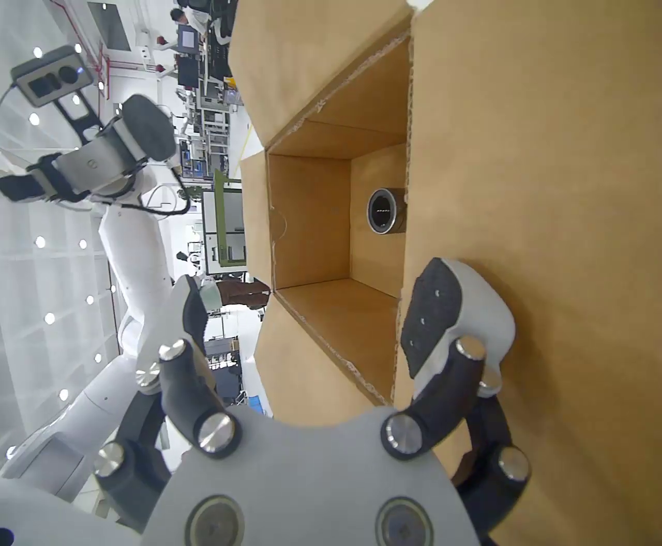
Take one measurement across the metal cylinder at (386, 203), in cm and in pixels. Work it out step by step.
Real span ~ 4.9 cm
Endpoints: (386, 188), (386, 233)
Span in pixels = 233 - 188 = 45 px
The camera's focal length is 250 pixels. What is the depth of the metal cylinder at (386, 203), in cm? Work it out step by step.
Depth = focal length * real span / span in pixels = 250 * 4.9 / 45 = 27.2 cm
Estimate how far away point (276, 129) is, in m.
0.295
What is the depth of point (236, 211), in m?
2.034
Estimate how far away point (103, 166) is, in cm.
23.9
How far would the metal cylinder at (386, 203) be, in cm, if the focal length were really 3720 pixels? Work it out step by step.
Depth = focal length * real span / span in pixels = 3720 * 4.9 / 45 = 405.1 cm
